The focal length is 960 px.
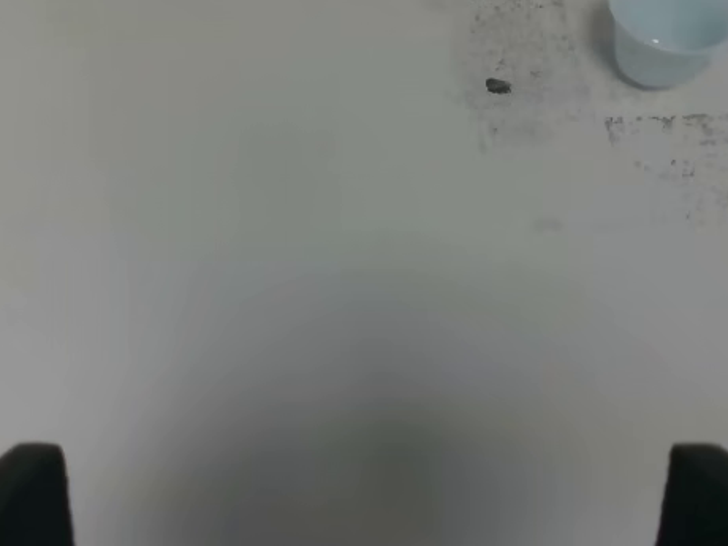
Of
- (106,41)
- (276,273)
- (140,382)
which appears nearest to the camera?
(140,382)

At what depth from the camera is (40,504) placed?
10.8cm

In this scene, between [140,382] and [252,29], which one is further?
[252,29]

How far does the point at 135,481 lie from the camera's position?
335 millimetres

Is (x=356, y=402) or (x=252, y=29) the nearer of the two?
(x=356, y=402)

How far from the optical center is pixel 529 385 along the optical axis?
36.2cm

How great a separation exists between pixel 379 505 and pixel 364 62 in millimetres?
207

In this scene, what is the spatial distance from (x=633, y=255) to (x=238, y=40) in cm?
20.3

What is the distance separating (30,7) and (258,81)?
0.380 feet

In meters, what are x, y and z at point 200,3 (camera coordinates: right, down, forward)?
(-0.078, -0.129, 0.455)

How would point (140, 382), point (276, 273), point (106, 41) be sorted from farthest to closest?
point (106, 41) → point (276, 273) → point (140, 382)

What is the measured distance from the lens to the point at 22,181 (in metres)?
0.40

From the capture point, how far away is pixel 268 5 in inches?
18.00

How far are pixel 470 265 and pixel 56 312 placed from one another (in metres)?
0.16

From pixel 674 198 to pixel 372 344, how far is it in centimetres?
14.8

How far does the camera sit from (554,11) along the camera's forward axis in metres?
0.47

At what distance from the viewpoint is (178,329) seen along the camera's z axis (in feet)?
1.20

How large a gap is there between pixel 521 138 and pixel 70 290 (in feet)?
0.66

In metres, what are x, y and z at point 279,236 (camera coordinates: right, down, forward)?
(-0.035, -0.015, 0.390)

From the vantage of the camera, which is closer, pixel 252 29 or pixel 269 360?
pixel 269 360

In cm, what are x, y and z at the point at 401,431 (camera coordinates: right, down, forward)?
(1.3, 5.7, 35.0)

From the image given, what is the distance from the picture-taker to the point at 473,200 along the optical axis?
40.4cm

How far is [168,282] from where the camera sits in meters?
0.38
